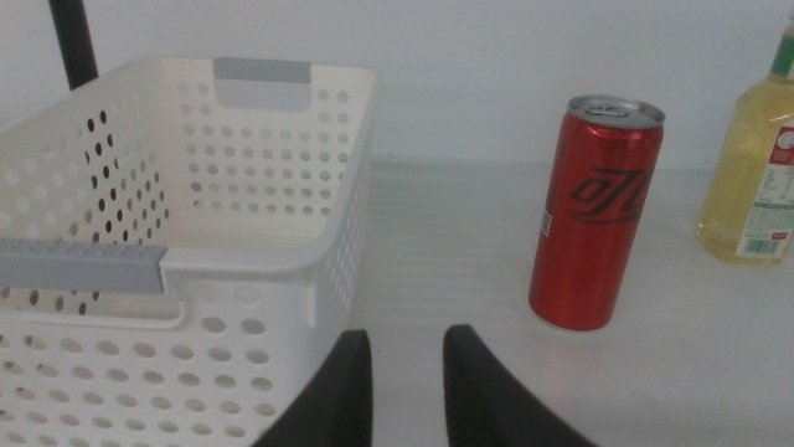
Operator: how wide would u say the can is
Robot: about 2.2 inches
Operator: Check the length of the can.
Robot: about 5.9 inches
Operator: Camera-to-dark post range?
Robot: about 15.5 inches
